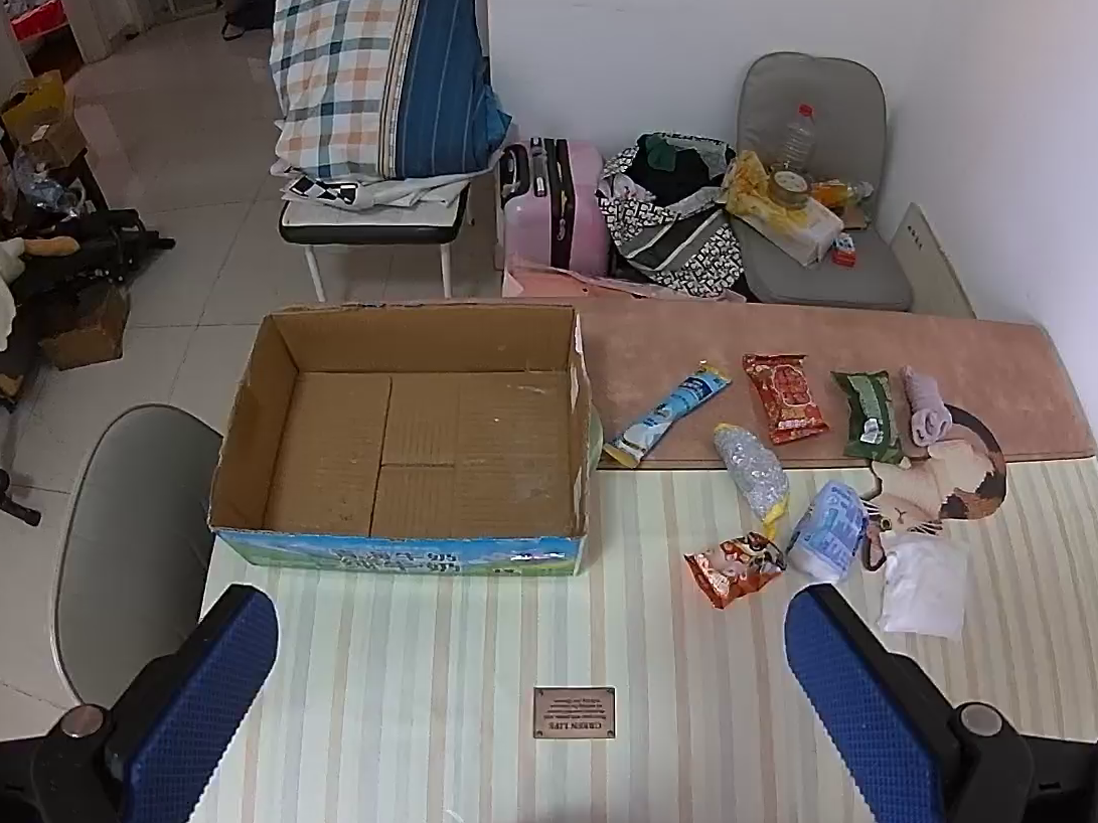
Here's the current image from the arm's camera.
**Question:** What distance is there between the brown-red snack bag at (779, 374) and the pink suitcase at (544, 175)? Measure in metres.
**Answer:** 0.8 meters

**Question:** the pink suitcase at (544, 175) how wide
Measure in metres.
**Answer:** 0.2 meters

